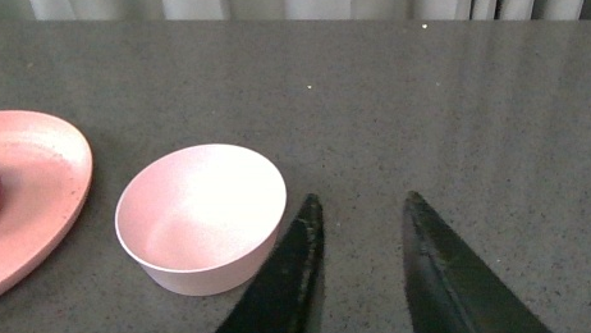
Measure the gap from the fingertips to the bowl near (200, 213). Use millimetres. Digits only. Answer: 330
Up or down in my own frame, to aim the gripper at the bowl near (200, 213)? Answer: down
